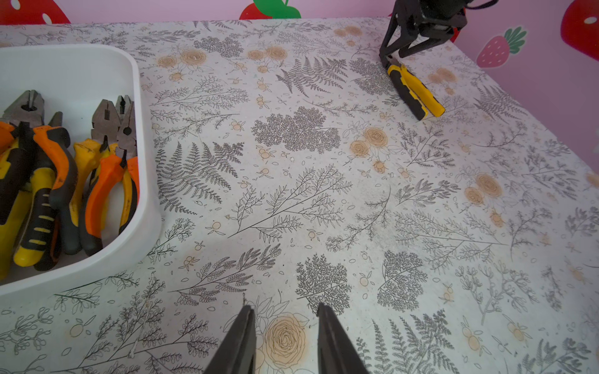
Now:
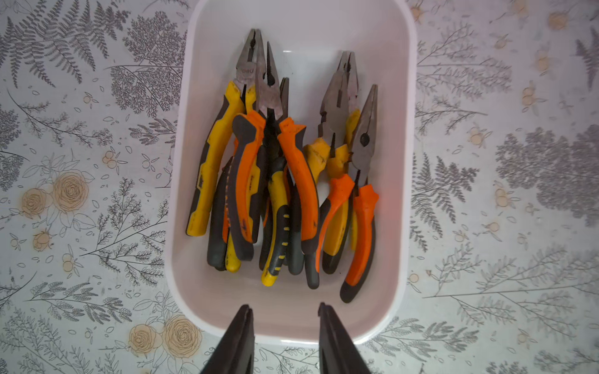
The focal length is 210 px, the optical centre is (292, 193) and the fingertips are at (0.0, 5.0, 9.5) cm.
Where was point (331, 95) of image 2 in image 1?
[98, 113]
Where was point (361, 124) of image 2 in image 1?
[123, 122]
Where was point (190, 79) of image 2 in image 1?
out of view
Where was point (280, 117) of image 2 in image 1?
[36, 126]
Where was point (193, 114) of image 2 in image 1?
out of view
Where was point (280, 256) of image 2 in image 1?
[38, 228]
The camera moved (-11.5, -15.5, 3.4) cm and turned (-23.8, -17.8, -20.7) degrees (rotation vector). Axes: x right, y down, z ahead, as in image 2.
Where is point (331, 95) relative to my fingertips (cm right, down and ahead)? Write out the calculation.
Same point in image 1: (98, 113)
Lens distortion: small
With the camera's turn undone = (98, 113) rotated by (23.8, 17.8, 20.7) degrees = (210, -46)
Shift in y = -46 - 95 = -141 px
Pixels from centre = -46 - 193 = -239 px
Depth = (focal length · move down - pixels from centre · move ahead) / shift = (210 · (-15.5) - (-239) · 3.4) / (-141) = (-3255 - (-812.6)) / (-141) = -2442.4 / (-141) = 17.3 cm
Right of the camera ≈ 3.2 cm
Down from the camera ≈ -7.6 cm
From the fingertips = (right, down, depth) - fingertips = (3.2, -7.6, 17.3) - (0.0, 5.0, 9.5) = (3.2, -12.6, 7.8) cm
If I closed now, would that point be between the fingertips? no
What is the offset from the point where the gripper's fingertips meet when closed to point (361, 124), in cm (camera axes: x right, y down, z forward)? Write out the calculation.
Same point in image 1: (123, 122)
Lens distortion: small
With the camera's turn undone = (123, 122) rotated by (23.8, 17.8, 20.7) degrees = (231, -28)
Shift in y = -28 - 124 = -152 px
Pixels from centre = -28 - 193 = -221 px
Depth = (focal length · move down - pixels from centre · move ahead) / shift = (210 · (-15.5) - (-221) · 3.4) / (-152) = (-3255 - (-751.4)) / (-152) = -2503.6 / (-152) = 16.5 cm
Right of the camera ≈ 5.4 cm
Down from the camera ≈ -5.1 cm
From the fingertips = (right, down, depth) - fingertips = (5.4, -5.1, 16.5) - (0.0, 5.0, 9.5) = (5.4, -10.1, 7.0) cm
If I closed now, would that point be between the fingertips? no
